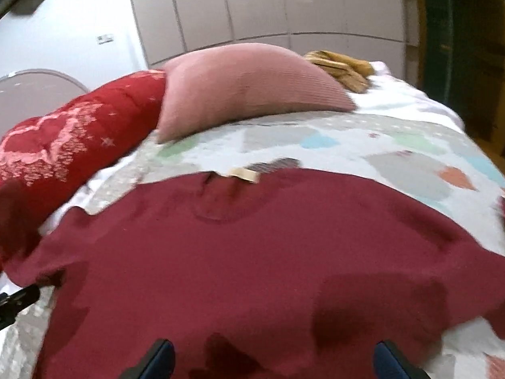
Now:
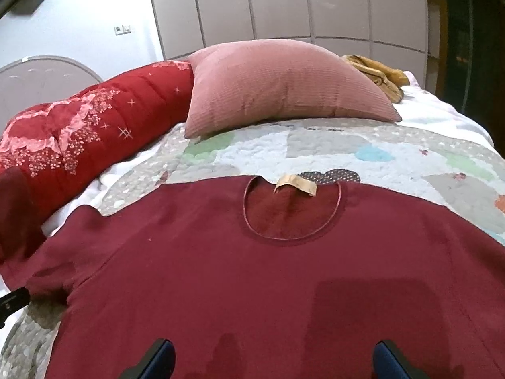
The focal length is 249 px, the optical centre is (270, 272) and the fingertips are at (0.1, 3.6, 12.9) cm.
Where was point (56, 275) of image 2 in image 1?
[52, 269]
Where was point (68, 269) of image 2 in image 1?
[61, 263]
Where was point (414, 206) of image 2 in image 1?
[343, 182]
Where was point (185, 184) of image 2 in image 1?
[153, 183]
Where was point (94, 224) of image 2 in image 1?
[82, 222]
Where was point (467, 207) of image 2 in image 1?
[405, 179]
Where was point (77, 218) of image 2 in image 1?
[68, 218]
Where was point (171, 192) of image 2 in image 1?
[142, 191]
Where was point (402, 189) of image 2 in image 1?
[338, 168]
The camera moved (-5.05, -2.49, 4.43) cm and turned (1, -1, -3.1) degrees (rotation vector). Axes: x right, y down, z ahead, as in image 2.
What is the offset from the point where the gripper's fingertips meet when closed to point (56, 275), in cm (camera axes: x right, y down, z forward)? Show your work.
In image 1: (52, 269)
Lens distortion: too large to triangulate
Estimated depth ≈ 19.2 cm
Right of the camera ≈ -22.7 cm
Down from the camera ≈ 0.3 cm
Offset = (right, down, depth) - fingertips = (-22.7, 0.3, 19.2) - (0.1, 3.6, 12.9) = (-22.8, -3.3, 6.3) cm
Would closing now pinch that exact spot? no
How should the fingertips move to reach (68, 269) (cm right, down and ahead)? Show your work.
In image 1: (61, 263)
Lens distortion: too large to triangulate
Estimated depth ≈ 19.6 cm
Right of the camera ≈ -21.0 cm
Down from the camera ≈ -0.3 cm
Offset = (right, down, depth) - fingertips = (-21.0, -0.3, 19.6) - (0.1, 3.6, 12.9) = (-21.1, -3.9, 6.7) cm
Would closing now pinch that exact spot? no
